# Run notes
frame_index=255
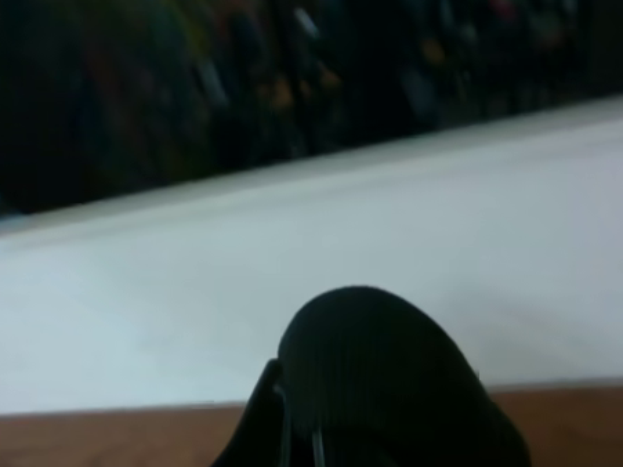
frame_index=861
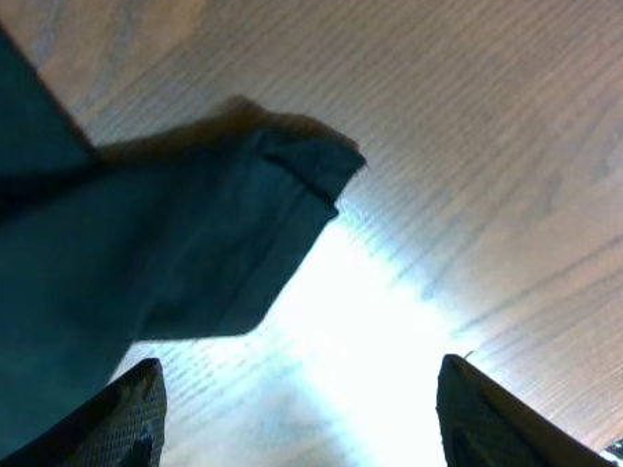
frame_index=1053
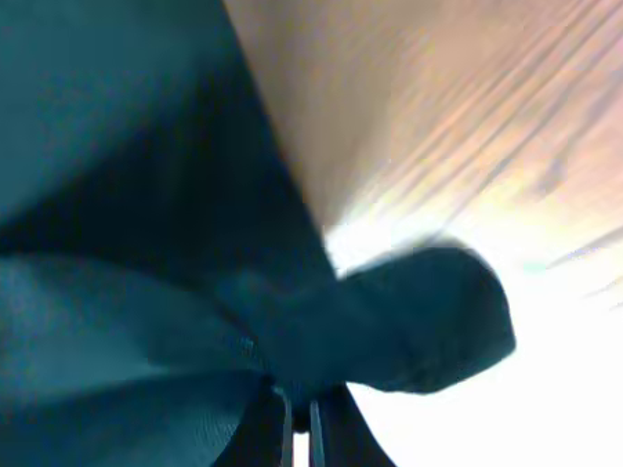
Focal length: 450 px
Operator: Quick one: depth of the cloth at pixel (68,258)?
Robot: Roughly 253 millimeters.
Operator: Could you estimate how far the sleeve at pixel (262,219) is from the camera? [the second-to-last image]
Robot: About 202 millimeters from the camera.
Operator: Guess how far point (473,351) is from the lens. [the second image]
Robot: Estimated at 283 millimeters.
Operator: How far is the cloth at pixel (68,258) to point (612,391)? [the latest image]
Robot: It's about 311 millimeters.
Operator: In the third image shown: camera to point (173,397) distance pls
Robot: It's about 260 millimeters away.
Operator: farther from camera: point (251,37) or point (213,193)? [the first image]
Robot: Point (251,37) is the farther one.
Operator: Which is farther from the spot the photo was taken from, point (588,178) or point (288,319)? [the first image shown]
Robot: That would be point (288,319).
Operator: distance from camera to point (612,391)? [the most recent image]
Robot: Depth: 246 millimeters.
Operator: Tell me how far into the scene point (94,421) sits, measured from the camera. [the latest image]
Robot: 265 millimeters, roughly.
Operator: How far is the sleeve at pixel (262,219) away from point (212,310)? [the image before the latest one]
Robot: About 54 millimeters apart.
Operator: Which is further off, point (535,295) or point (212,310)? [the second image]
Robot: Point (535,295), I'd say.
